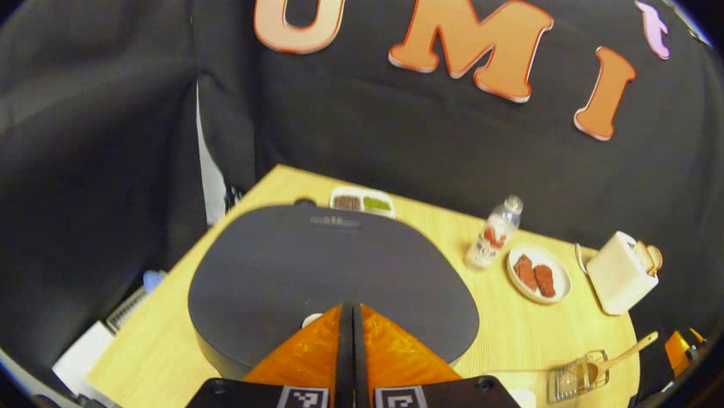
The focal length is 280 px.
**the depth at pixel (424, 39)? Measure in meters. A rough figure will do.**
Around 0.50 meters

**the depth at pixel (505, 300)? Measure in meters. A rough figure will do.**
Around 0.48 meters

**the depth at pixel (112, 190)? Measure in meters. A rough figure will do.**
Around 0.53 meters

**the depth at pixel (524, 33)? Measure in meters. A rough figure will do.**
Around 0.42 meters

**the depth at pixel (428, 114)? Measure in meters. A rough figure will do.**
Around 0.62 meters

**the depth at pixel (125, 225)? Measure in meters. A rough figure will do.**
Around 0.62 meters

